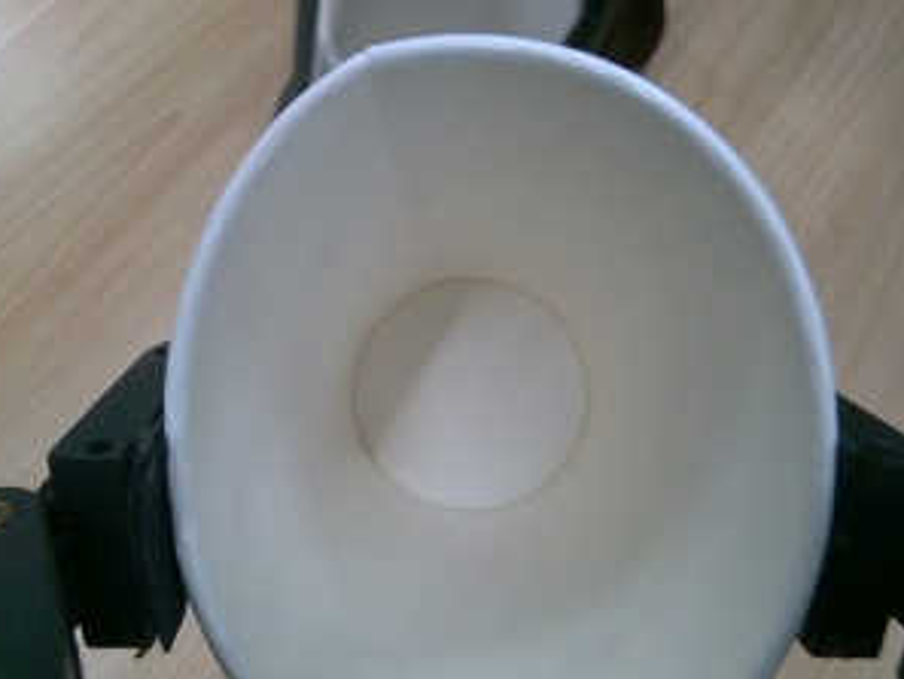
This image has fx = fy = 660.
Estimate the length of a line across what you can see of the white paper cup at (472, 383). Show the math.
Real span ≈ 7.3 cm
Endpoints: (168, 383), (832, 383)
Span in the image = 832 - 168 = 664 px
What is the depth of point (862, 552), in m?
0.071
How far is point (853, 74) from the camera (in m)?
0.300
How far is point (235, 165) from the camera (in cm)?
24.1
